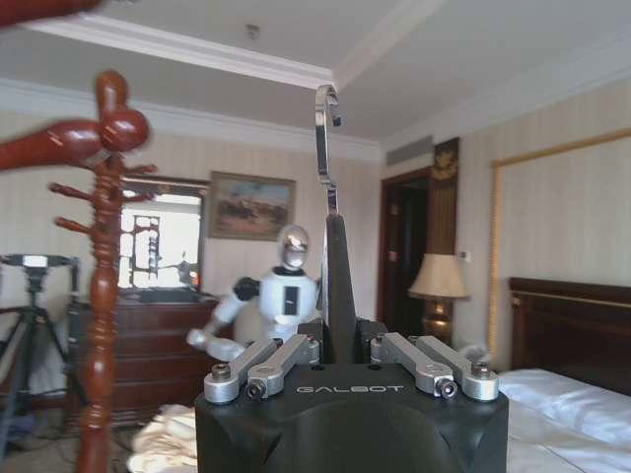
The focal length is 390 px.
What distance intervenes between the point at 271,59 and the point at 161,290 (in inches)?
77.56

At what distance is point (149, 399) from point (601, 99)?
3.50m

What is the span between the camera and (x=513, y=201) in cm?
259.1

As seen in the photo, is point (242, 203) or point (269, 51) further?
point (242, 203)

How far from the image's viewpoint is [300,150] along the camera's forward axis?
3.86 meters

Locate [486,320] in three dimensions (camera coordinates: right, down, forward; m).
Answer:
(1.201, 0.559, 2.748)

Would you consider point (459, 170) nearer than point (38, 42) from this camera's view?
No

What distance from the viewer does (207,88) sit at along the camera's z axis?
9.606 ft

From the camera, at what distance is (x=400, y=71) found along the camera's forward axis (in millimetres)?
2552

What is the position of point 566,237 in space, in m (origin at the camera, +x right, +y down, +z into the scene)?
(1.446, -0.024, 2.240)

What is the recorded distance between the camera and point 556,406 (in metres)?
1.78

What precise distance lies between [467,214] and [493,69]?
1.02m

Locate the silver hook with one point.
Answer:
(324, 138)

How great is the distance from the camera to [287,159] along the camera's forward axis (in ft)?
12.49

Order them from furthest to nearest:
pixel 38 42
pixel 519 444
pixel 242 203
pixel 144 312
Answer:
pixel 242 203
pixel 144 312
pixel 38 42
pixel 519 444

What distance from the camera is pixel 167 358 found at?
9.629 ft

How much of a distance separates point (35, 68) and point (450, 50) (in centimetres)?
278.7

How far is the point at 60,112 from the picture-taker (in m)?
3.10
